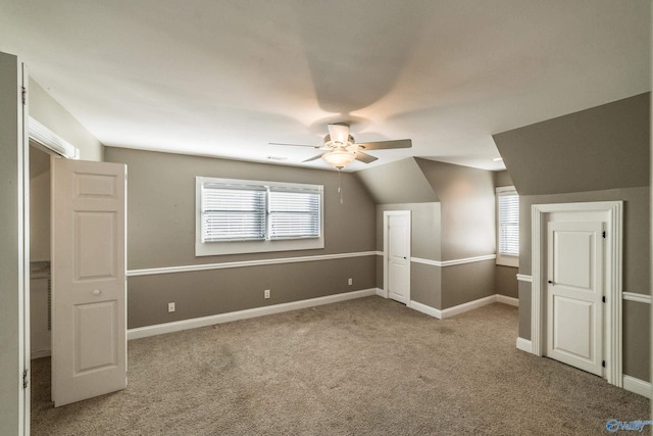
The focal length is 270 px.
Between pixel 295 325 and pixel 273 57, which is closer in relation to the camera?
pixel 273 57

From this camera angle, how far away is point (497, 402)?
245 cm

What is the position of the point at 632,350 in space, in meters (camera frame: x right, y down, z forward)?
(3.02, 1.31, 2.67)

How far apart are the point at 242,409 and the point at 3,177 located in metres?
2.31

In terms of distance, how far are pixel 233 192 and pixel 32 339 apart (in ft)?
9.95

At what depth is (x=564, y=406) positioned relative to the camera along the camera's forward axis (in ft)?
7.91

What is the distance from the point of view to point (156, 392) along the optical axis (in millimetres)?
2600

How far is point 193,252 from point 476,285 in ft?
16.5

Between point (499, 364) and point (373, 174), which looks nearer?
point (499, 364)

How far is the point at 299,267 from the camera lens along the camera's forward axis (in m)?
5.02

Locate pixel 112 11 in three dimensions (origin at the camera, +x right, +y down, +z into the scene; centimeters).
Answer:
(-98, -94, 123)

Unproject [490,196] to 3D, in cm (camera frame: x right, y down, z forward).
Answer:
(321, -42, 530)

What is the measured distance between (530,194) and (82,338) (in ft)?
16.8

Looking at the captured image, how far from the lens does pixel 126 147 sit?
12.2ft

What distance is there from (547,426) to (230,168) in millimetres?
4707

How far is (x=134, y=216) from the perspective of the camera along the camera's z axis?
149 inches

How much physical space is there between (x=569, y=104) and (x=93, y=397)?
16.2 feet

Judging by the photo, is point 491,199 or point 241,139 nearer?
point 241,139

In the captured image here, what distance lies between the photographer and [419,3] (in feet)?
3.88

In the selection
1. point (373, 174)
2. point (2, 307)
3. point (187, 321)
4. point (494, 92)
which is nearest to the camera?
point (2, 307)

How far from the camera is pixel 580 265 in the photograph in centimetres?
309

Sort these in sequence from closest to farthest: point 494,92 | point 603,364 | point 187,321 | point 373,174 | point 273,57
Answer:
point 273,57 < point 494,92 < point 603,364 < point 187,321 < point 373,174

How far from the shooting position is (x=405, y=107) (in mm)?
2307
